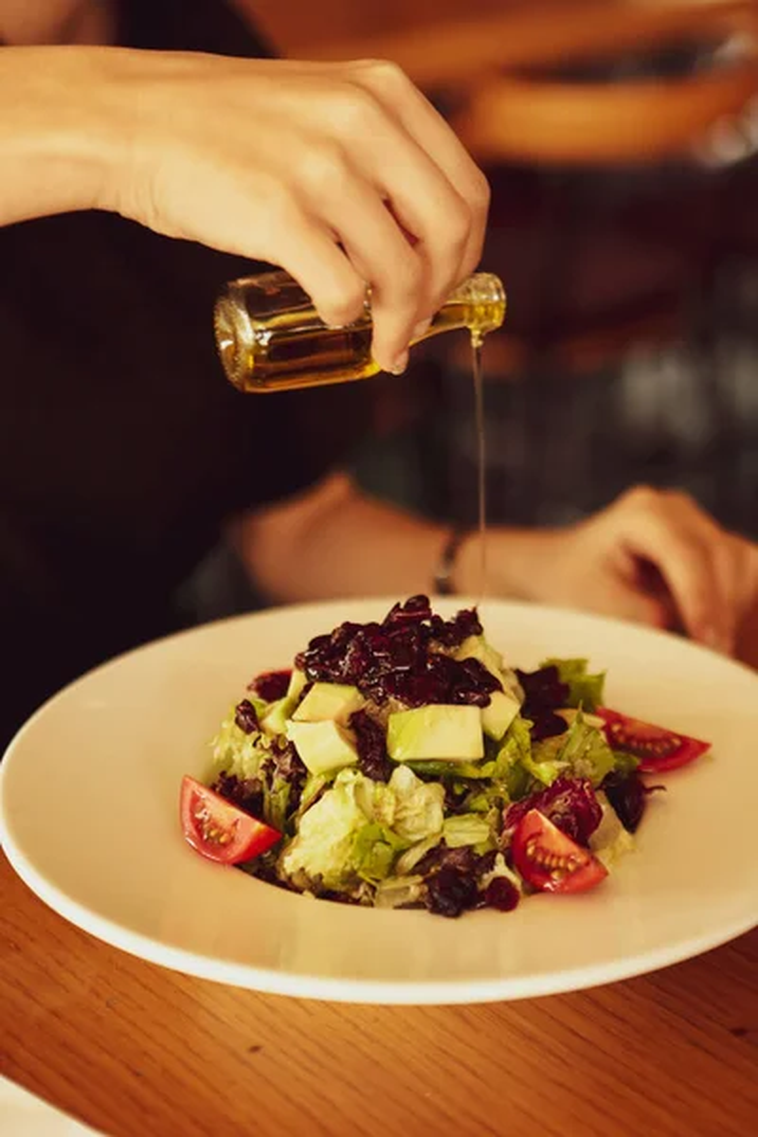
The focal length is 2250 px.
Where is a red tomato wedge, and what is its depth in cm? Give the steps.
Position in the image: (649, 741)
Endpoints: (595, 713), (698, 757)
Size in the image = √((698 - 595)² + (757 - 713)²) = 112 px
True size ≈ 4.2 cm
Distance from the camera = focal length · true size / size in the image = 2250 · 4.2 / 112 = 84.4 cm
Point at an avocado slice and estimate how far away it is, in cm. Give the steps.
Position in the image: (436, 734)
Endpoints: (387, 736), (482, 734)
Size in the image = √((482 - 387)² + (736 - 734)²) = 95 px
True size ≈ 3.3 cm
Distance from the camera = focal length · true size / size in the image = 2250 · 3.3 / 95 = 78.2 cm
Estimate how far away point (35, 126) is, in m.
0.80
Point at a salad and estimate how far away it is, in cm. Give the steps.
Position in the image: (427, 770)
Endpoints: (184, 781), (707, 747)
Size in the image = √((707 - 184)² + (781 - 747)²) = 524 px
True size ≈ 18.5 cm
Distance from the camera = focal length · true size / size in the image = 2250 · 18.5 / 524 = 79.4 cm
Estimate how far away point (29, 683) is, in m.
1.13
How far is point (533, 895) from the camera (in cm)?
75.5
